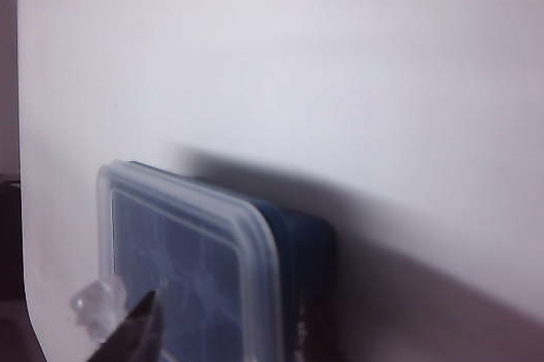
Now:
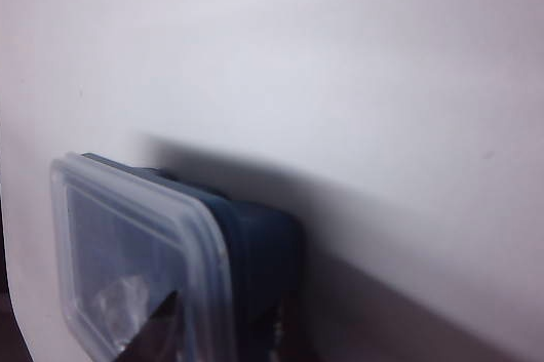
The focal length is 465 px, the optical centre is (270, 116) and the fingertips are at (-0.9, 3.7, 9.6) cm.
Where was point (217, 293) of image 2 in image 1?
[267, 286]
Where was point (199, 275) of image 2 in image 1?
[252, 269]
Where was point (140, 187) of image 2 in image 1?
[191, 191]
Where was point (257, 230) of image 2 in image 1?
[298, 232]
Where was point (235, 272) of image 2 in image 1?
[283, 268]
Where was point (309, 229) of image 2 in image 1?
[342, 234]
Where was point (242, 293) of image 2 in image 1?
[288, 287]
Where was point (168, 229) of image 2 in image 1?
[223, 227]
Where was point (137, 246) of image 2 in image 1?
[184, 244]
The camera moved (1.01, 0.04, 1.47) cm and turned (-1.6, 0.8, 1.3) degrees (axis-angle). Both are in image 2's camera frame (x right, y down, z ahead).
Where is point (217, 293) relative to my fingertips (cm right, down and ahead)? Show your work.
In image 1: (267, 286)
Lens distortion: small
Corrected for the turn = (267, 286) rotated by (1.6, -0.8, -1.3) degrees = (264, 272)
Shift in x = 264 - 217 = 47 px
Pixels from centre = 264 - 270 = -6 px
Depth = (focal length * move right - pixels from centre * move ahead) / shift = (465 * 1.01 - (-6) * 1.47) / 47 = (469.65 - (-8.82)) / 47 = 478.47 / 47 = 10.2 cm
Right of the camera = (x - centre x) * depth / focal length = (217 - 270) * 10.2 / 465 = -1.2 cm
Down from the camera = (y - centre y) * depth / focal length = (293 - 116) * 10.2 / 465 = 3.9 cm
Offset = (right, down, depth) - fingertips = (-1.2, 3.9, 10.2) - (-0.9, 3.7, 9.6) = (-0.3, 0.2, 0.6) cm
Between the fingers? yes
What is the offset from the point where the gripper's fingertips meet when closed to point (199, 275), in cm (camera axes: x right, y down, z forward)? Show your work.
In image 1: (252, 269)
Lens distortion: small
Corrected for the turn = (252, 269) rotated by (1.6, -0.8, -1.3) degrees = (249, 255)
Shift in x = 249 - 199 = 50 px
Pixels from centre = 249 - 270 = -21 px
Depth = (focal length * move right - pixels from centre * move ahead) / shift = (465 * 1.01 - (-21) * 1.47) / 50 = (469.65 - (-30.87)) / 50 = 500.52 / 50 = 10.0 cm
Right of the camera = (x - centre x) * depth / focal length = (199 - 270) * 10.0 / 465 = -1.5 cm
Down from the camera = (y - centre y) * depth / focal length = (275 - 116) * 10.0 / 465 = 3.4 cm
Offset = (right, down, depth) - fingertips = (-1.5, 3.4, 10.0) - (-0.9, 3.7, 9.6) = (-0.6, -0.3, 0.4) cm
Between the fingers? maybe
